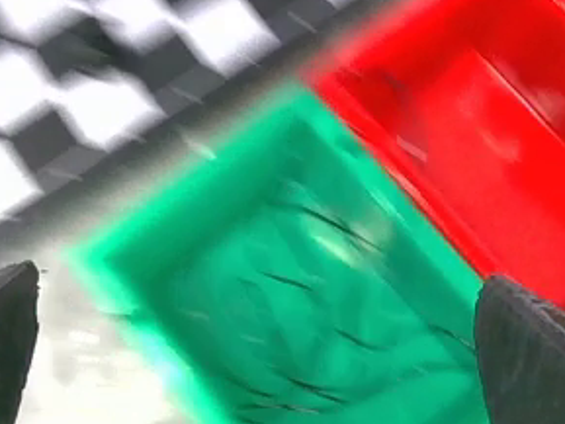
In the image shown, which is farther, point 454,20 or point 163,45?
point 163,45

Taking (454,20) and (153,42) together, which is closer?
(454,20)

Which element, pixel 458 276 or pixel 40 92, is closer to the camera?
pixel 458 276

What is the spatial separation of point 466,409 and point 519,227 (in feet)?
0.313

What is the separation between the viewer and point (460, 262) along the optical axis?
30.5 cm

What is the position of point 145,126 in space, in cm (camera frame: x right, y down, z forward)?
(-6.8, -4.3, 37.8)

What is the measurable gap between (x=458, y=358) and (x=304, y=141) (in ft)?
0.423

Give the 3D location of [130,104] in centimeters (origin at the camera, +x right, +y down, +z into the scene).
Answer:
(-7.6, -5.4, 38.0)

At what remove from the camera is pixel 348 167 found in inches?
12.45

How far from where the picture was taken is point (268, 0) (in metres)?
0.397

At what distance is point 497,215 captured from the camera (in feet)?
1.275

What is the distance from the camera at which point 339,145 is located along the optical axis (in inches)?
12.45

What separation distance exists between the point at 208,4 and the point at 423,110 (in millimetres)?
125

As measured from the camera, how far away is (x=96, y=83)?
38.2cm

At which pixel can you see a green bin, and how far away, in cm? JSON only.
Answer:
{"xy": [174, 190], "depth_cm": 30.8}

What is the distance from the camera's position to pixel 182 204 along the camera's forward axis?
0.312m

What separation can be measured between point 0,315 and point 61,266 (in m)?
0.257

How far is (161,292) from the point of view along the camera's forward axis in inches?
14.57
